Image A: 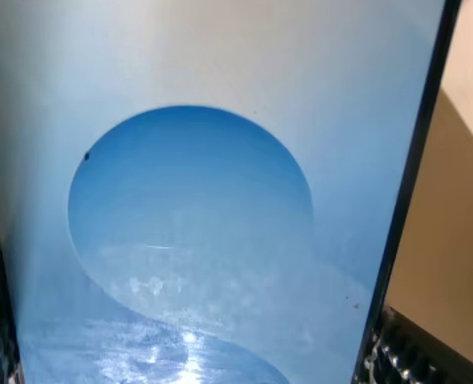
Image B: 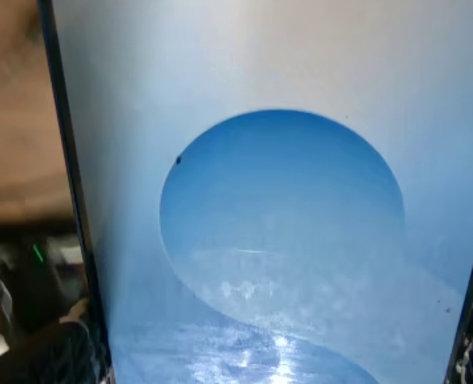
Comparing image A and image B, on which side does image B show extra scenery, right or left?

left

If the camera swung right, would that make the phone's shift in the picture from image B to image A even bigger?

yes

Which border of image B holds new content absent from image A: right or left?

left

